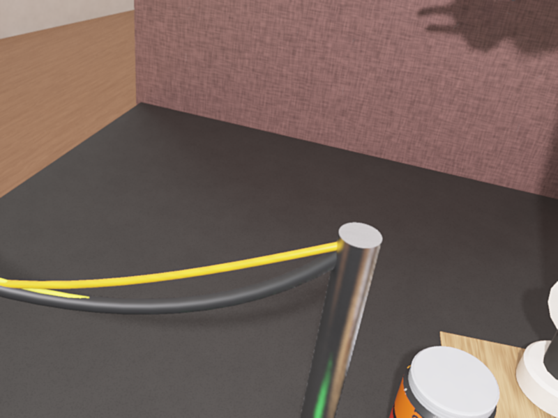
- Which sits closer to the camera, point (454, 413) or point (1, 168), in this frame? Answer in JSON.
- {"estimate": "point (454, 413)"}
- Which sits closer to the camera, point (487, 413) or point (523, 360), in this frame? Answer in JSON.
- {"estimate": "point (487, 413)"}
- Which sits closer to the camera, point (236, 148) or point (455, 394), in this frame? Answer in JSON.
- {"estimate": "point (455, 394)"}
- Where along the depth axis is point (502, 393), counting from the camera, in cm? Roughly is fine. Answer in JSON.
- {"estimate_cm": 65}
